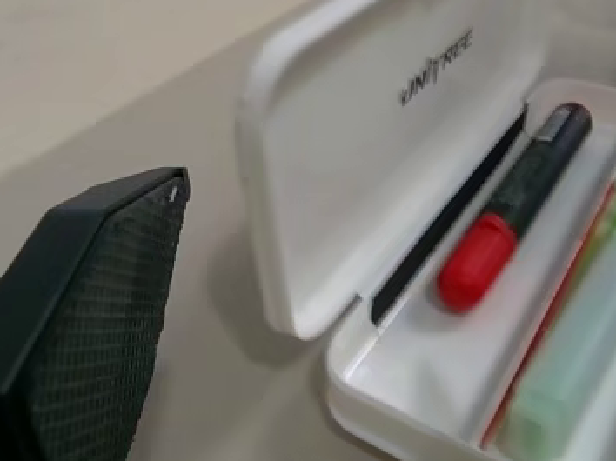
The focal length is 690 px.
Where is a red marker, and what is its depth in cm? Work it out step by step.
Location: (488, 244)
Edge pixels: (495, 193), (532, 218)
Span in pixels = √((532 − 495)² + (218 − 193)²) = 45 px
Physical span ≈ 1.6 cm
Distance from the camera = focal length × physical span ÷ span in pixels = 690 × 1.6 ÷ 45 = 24.5 cm
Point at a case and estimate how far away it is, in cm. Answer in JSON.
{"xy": [387, 110], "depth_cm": 20.6}
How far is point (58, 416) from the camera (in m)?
0.063
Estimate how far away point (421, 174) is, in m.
0.243
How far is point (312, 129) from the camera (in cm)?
17.0
